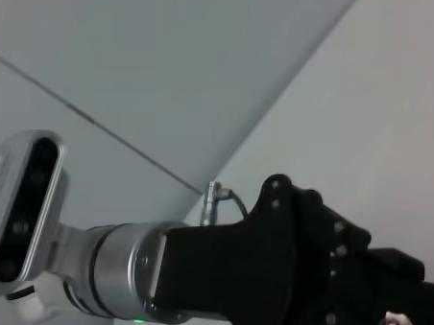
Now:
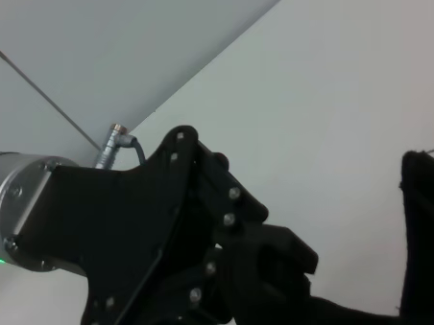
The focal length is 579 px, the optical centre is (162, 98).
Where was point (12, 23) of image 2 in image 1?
[94, 89]
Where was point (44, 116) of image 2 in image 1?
[138, 169]
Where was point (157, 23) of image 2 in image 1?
[227, 61]
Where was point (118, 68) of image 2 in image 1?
[198, 111]
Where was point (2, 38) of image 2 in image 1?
[87, 104]
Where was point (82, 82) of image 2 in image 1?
[167, 131]
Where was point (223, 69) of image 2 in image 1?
[300, 92]
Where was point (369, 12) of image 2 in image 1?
out of view
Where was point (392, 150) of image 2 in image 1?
out of view
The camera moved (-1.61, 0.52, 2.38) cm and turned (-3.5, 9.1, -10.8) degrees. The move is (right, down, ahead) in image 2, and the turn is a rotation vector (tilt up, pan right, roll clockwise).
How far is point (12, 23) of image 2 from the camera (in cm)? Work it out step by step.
Same point in image 1: (94, 89)
Lens distortion: small
Corrected for the turn = (94, 89) rotated by (3.5, -9.1, 10.8) degrees = (5, 31)
Parallax in y = 31 - 23 = 8 px, too small to triangulate
Depth by eye ≈ 63.6 cm
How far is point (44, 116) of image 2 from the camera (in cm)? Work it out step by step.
Same point in image 1: (138, 169)
Lens distortion: small
Corrected for the turn = (138, 169) rotated by (3.5, -9.1, 10.8) degrees = (36, 120)
Parallax in x = 36 - 44 = -8 px, too small to triangulate
Depth by eye ≈ 69.2 cm
